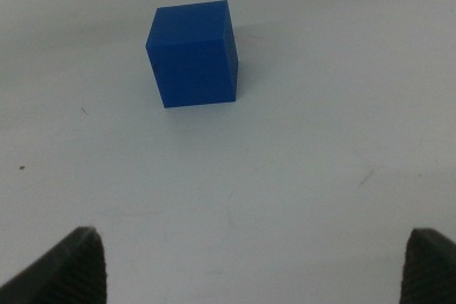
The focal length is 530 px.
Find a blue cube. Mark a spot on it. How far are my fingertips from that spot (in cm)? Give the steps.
Where the fingertips would meet: pixel (251, 267), depth ≈ 11.9 cm
Blue cube: pixel (192, 54), depth ≈ 33.7 cm
Ahead = object depth − fingertip depth = 33.7 − 11.9 = 21.8 cm
Right of the fingertips ≈ -2.4 cm
Down from the fingertips ≈ -7.6 cm
Distance = √(ahead² + right² + down²) = √(21.8² + (-2.4)² + (-7.6)²) = 23.2 cm
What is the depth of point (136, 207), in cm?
29.9
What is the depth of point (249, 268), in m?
0.26
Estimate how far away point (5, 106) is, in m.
0.41
